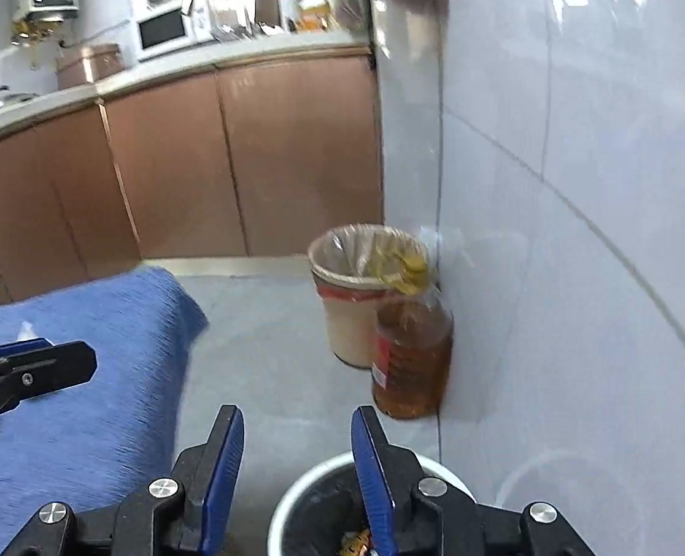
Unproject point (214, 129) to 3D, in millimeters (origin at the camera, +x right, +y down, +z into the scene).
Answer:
(-373, -463, 1041)

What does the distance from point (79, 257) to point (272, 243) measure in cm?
63.9

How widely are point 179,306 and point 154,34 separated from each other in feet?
5.246

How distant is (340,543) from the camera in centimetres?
48.1

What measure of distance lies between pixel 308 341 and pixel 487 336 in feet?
2.067

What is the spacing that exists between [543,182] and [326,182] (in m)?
0.874

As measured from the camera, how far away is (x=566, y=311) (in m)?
0.252

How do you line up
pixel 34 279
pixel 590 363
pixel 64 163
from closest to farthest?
1. pixel 590 363
2. pixel 34 279
3. pixel 64 163

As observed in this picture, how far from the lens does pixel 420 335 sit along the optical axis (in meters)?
0.701

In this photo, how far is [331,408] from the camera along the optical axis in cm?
82.6

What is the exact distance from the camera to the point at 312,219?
1184 mm

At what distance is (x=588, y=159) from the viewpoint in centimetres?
21.0

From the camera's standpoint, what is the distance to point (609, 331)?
7.43 inches

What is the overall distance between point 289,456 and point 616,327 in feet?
2.271

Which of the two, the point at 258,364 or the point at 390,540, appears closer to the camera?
the point at 390,540

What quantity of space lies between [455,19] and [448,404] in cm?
72.0

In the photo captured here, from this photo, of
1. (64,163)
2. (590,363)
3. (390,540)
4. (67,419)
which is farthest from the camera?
(64,163)

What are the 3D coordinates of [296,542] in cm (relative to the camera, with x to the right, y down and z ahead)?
(-4.7, 31.7, 37.2)

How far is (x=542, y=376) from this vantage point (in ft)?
0.943

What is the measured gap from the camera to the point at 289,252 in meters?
1.261

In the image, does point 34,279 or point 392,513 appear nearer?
point 392,513

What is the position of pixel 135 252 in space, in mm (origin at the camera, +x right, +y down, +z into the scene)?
(-771, -112, 1271)

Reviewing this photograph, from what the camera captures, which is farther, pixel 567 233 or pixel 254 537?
pixel 254 537
